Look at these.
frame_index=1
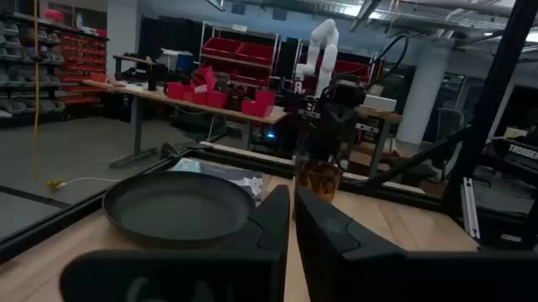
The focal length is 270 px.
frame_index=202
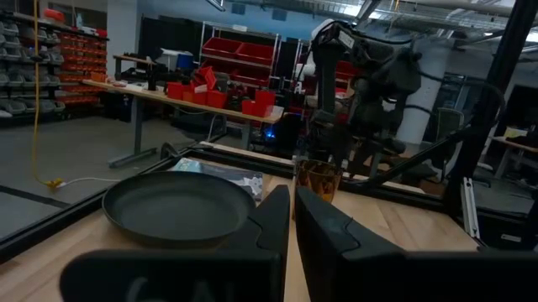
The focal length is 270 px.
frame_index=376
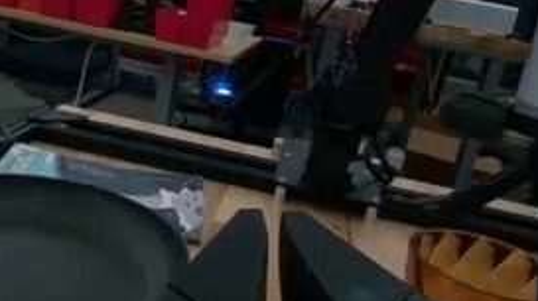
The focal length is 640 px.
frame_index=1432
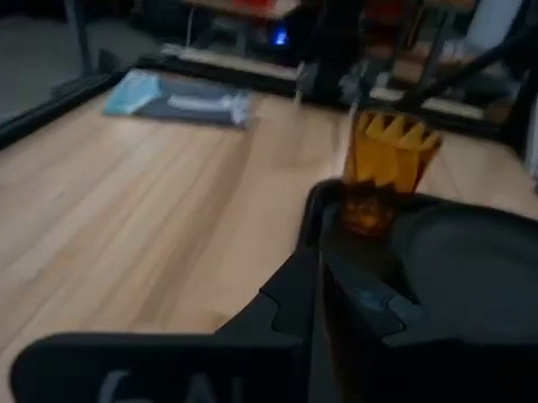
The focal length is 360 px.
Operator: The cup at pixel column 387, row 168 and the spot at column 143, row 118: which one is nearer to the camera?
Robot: Should be the cup at pixel column 387, row 168.
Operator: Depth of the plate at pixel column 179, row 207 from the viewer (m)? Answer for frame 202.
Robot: It's roughly 0.50 m from the lens.
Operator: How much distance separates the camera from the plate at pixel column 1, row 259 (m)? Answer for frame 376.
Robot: Its depth is about 0.49 m.
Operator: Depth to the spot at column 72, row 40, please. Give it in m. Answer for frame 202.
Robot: That's 3.91 m.
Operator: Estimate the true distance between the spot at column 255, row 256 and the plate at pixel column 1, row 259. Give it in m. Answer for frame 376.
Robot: 0.46 m or so.
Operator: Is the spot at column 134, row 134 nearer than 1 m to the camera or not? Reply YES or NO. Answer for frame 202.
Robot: NO
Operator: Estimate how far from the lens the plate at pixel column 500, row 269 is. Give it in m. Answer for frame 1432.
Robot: Maybe 0.38 m.
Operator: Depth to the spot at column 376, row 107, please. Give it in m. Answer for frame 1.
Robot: 2.45 m, roughly.
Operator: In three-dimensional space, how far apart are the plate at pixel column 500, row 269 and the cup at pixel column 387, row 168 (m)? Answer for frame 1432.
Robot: Approximately 0.18 m.
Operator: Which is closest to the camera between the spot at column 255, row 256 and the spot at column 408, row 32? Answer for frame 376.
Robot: The spot at column 255, row 256 is the nearer one.
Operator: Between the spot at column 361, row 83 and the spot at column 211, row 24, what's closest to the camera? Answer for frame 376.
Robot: Looks like the spot at column 361, row 83.
